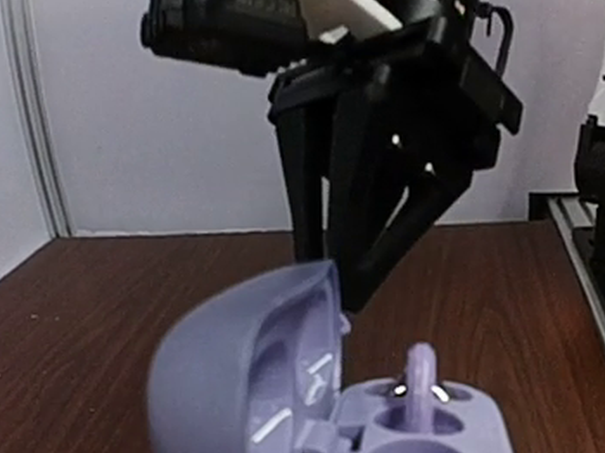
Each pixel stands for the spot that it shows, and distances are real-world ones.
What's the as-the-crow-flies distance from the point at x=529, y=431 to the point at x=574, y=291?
Approximately 0.201 m.
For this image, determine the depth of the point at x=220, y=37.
Approximately 0.183 m.
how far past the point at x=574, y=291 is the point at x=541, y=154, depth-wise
Approximately 0.179 m.
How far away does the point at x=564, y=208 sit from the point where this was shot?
Approximately 0.676 m.
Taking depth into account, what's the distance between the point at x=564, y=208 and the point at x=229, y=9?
Approximately 0.613 m.
